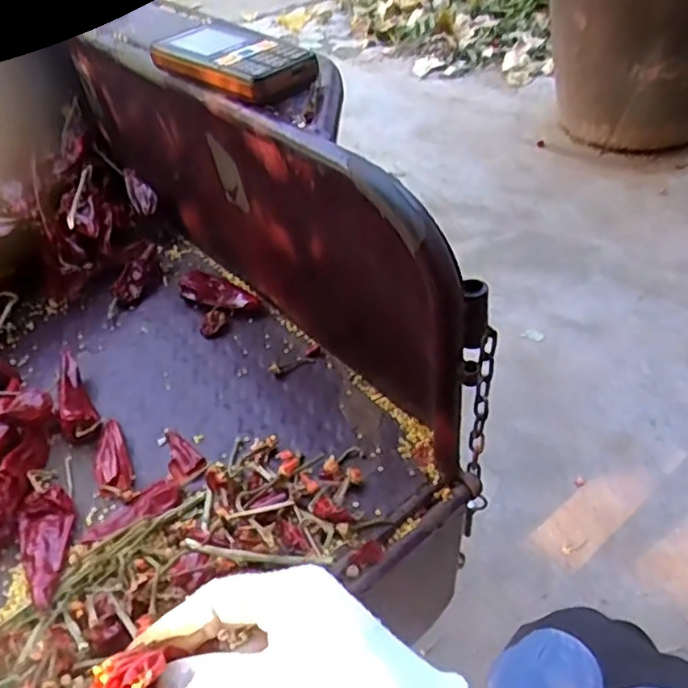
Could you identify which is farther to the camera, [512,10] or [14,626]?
[512,10]

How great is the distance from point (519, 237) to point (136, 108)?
882mm

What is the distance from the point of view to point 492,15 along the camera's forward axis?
6.524 ft

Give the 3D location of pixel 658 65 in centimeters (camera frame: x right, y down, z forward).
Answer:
(64.6, -57.3, 127.3)

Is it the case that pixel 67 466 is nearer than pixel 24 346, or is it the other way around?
pixel 67 466

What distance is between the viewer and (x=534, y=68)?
1.760m

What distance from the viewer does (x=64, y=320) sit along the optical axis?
0.635m

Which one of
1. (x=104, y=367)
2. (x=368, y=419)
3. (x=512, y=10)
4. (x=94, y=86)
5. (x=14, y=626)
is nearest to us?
(x=14, y=626)

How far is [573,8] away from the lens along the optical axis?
1.295m

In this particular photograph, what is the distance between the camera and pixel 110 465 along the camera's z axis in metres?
0.493

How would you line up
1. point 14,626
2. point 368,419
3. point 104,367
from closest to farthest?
point 14,626 < point 368,419 < point 104,367

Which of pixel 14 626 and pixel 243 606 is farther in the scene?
pixel 14 626

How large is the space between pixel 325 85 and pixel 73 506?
0.366 metres

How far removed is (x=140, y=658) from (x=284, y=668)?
0.203 feet

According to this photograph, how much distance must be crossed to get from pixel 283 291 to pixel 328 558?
0.831 feet

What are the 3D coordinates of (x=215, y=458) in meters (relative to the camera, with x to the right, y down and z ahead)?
(-0.103, 0.092, 0.498)

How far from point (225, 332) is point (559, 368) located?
0.700 metres

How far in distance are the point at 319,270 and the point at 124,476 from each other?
8.73 inches

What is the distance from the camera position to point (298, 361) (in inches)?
21.99

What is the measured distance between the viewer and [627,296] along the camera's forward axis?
1.116m

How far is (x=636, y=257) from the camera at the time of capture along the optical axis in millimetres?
1265

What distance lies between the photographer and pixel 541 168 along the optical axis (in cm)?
147.5

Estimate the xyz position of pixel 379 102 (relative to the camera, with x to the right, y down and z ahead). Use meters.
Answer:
(0.100, -0.675, 1.732)
